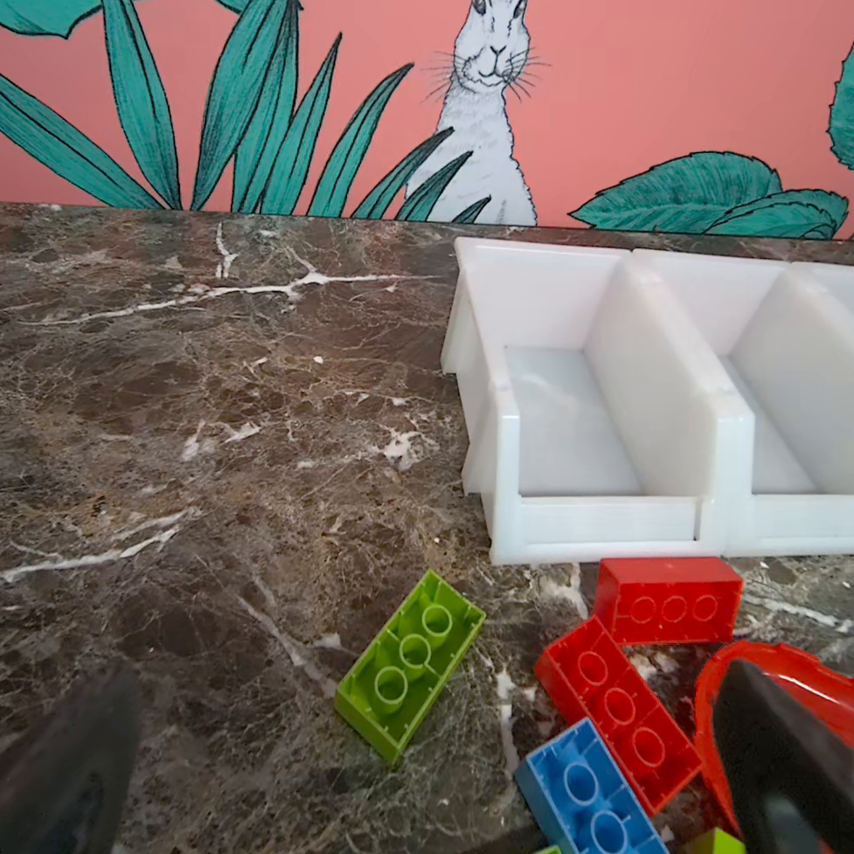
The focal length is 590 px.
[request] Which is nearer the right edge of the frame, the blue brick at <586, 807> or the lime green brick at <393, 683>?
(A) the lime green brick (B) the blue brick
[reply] (B) the blue brick
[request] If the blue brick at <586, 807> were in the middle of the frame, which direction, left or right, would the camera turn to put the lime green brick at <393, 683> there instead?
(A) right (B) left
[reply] (B) left
